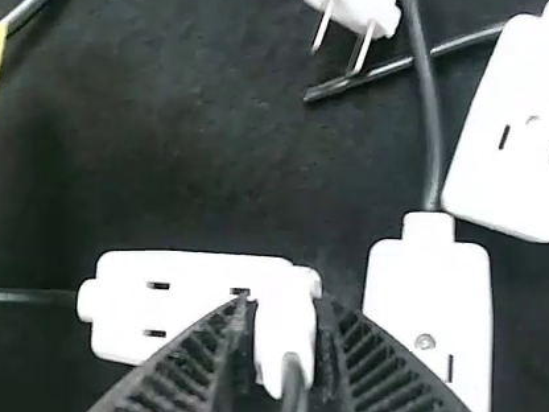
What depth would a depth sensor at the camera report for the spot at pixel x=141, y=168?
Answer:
about 19.4 centimeters
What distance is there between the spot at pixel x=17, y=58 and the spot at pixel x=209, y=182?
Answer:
about 7.8 centimeters
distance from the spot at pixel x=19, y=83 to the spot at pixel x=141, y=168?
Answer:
about 5.2 centimeters
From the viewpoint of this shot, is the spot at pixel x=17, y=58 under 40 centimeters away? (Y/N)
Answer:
Y
